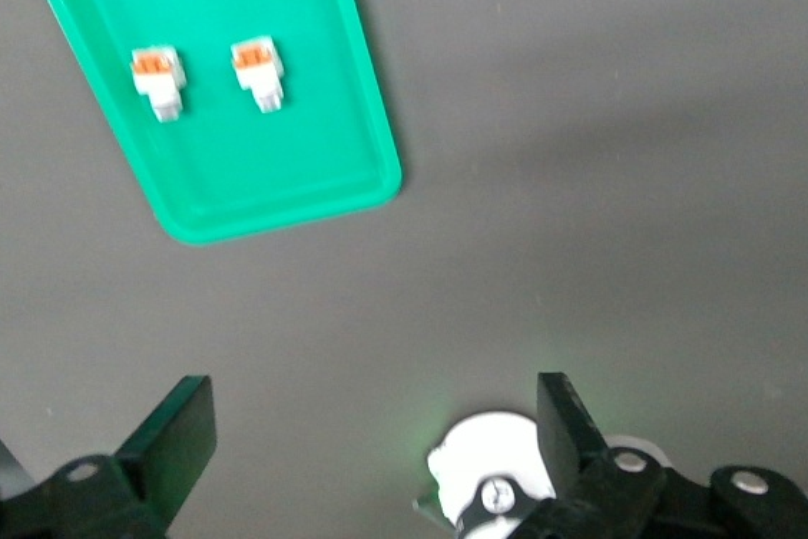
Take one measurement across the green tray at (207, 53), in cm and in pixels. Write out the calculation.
True size ≈ 26.0 cm
Edges: (92, 87), (355, 12)
Size in the image = √((355 - 92)² + (87 - 12)²) = 273 px
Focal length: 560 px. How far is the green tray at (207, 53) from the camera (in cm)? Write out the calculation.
Distance = focal length · true size / size in the image = 560 · 26.0 / 273 = 53.3 cm
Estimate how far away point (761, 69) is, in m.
0.530
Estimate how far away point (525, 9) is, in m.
0.511
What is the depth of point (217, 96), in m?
0.551
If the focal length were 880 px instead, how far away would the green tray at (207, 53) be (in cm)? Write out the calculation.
Distance = focal length · true size / size in the image = 880 · 26.0 / 273 = 83.8 cm
